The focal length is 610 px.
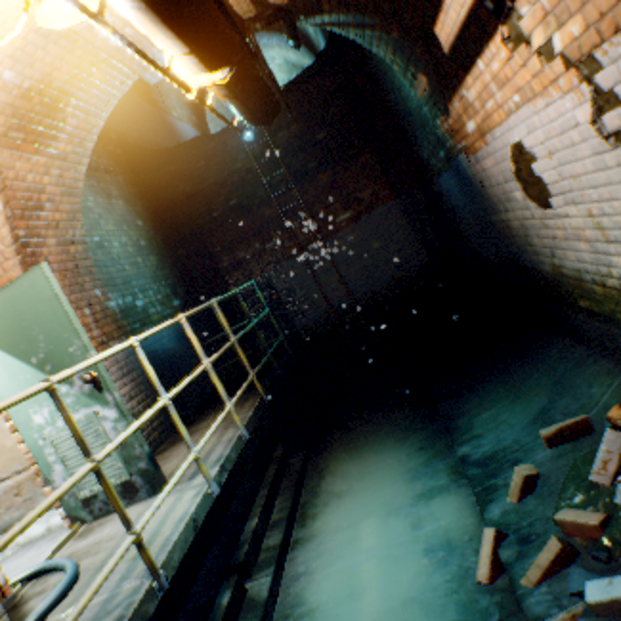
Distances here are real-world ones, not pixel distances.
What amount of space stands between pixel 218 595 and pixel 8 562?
224cm

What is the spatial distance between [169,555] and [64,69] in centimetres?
447

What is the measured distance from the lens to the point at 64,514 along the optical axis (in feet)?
17.5

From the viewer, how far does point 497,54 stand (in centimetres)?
404

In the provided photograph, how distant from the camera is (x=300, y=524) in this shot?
5.64m

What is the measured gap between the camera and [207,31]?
3610 mm

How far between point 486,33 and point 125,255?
639 cm

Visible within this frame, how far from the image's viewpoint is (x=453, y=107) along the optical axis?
589 centimetres

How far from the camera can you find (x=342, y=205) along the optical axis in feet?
37.5

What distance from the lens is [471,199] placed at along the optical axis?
300 inches

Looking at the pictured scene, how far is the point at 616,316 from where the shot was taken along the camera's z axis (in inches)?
179

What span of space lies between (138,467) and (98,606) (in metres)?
1.73

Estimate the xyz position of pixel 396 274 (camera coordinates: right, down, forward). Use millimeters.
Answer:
(1570, -658, 11509)

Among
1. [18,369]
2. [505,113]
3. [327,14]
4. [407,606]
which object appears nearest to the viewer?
[407,606]

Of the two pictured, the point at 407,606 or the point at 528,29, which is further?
the point at 407,606

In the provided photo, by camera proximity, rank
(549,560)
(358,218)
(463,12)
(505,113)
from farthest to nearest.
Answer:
(358,218)
(505,113)
(463,12)
(549,560)

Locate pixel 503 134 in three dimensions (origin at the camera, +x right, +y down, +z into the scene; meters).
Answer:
(1.49, -1.37, 4.90)

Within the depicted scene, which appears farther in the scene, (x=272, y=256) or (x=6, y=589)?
(x=272, y=256)

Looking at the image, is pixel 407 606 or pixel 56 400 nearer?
pixel 56 400

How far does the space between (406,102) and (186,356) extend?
4897mm

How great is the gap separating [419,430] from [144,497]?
2.93 metres

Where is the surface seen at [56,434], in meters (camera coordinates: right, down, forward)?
(-2.19, 1.07, 5.11)

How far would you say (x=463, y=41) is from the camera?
176 inches
